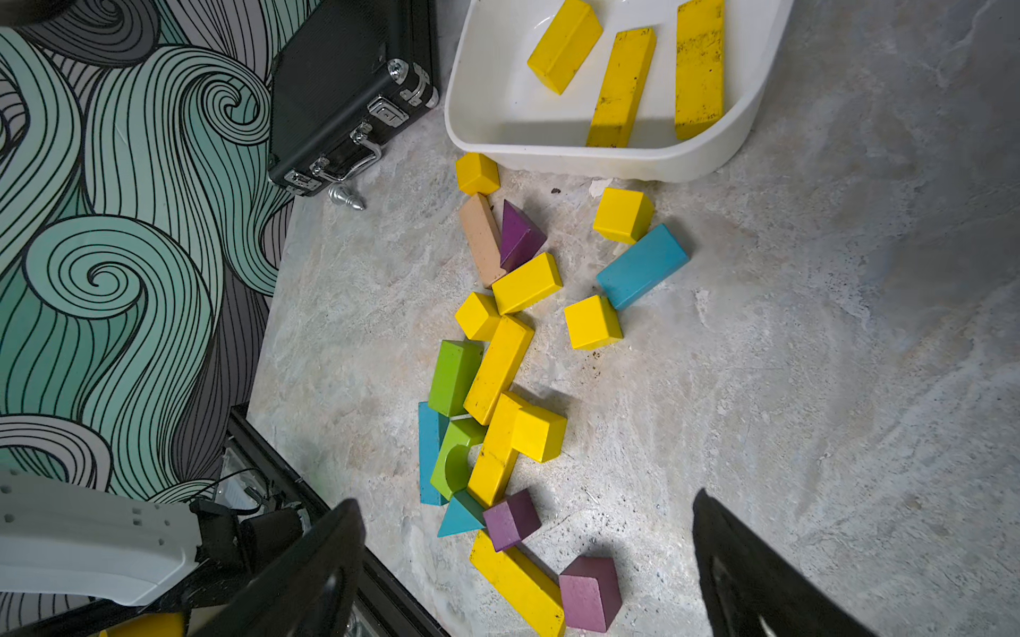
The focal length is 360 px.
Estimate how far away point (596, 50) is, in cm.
31.3
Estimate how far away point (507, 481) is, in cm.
30.9
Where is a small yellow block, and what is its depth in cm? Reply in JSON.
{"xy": [635, 43], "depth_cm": 28.1}
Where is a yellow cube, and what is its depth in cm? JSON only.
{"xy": [593, 324], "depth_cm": 25.8}
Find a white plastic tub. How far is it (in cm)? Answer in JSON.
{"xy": [511, 120], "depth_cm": 35.7}
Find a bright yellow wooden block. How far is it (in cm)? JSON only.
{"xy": [568, 41], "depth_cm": 30.3}
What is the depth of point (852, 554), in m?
0.194
